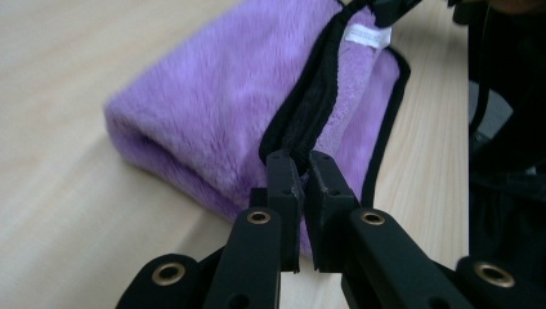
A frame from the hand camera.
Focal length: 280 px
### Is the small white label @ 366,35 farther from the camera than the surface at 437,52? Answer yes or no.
no

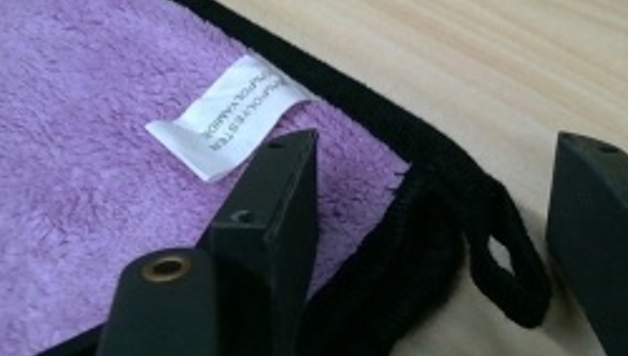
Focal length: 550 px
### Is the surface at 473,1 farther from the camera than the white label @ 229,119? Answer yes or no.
yes

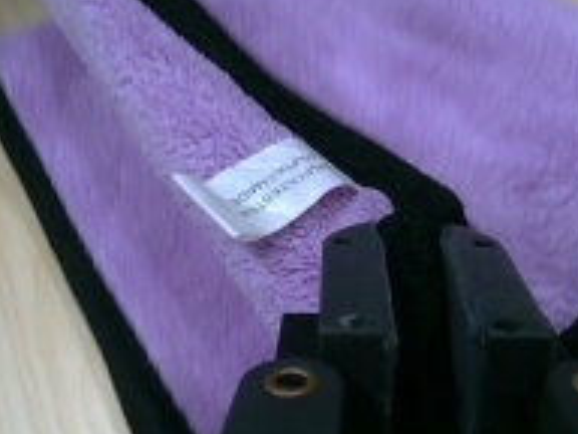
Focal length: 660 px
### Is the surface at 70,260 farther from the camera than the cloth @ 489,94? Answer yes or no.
yes

